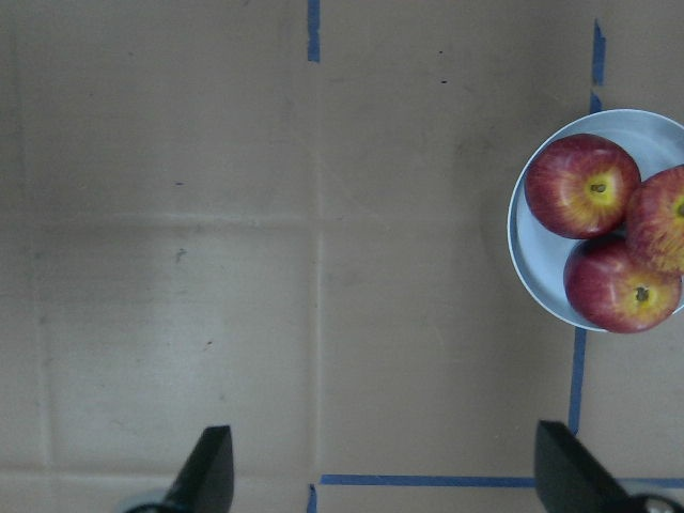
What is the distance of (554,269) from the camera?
42.3 cm

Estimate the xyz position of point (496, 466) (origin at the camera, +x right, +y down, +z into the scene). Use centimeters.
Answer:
(14.0, 19.1, 45.3)

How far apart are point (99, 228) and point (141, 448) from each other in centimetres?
20.2

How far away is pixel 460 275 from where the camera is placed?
0.43 meters

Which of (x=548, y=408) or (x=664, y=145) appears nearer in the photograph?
(x=664, y=145)

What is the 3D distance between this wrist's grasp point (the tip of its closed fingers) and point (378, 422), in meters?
0.30

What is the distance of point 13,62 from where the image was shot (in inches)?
16.08

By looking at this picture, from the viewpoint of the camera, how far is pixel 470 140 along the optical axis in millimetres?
415

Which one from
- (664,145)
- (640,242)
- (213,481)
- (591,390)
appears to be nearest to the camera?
(213,481)

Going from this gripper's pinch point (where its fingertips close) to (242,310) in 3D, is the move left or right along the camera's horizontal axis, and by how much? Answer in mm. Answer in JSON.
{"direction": "left", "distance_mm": 101}

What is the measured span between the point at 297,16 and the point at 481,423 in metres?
0.39

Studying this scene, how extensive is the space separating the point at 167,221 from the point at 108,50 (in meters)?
0.15

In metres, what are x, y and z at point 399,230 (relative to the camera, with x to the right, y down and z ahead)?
(0.048, -0.024, 0.425)

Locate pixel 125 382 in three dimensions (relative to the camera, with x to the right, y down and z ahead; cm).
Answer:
(-19.4, 11.1, 44.3)

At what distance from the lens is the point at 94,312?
43.5cm

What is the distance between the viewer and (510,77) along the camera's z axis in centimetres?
40.9

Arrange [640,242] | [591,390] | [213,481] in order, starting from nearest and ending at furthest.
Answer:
1. [213,481]
2. [640,242]
3. [591,390]

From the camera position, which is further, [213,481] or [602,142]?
[602,142]

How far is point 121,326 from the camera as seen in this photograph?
436 mm

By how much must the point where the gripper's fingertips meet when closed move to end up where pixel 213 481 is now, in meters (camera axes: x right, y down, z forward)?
(-0.045, -0.001, -0.034)

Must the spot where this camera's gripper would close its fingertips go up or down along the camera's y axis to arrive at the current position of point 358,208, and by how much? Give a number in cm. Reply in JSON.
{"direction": "up", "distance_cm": 10.0}

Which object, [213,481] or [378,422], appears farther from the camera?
[378,422]

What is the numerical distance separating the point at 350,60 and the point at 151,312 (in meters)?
0.27

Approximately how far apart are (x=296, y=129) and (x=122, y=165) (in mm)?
150

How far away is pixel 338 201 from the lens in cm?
42.2

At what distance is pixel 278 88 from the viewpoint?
1.347 ft

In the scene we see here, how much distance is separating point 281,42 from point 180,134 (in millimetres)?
113
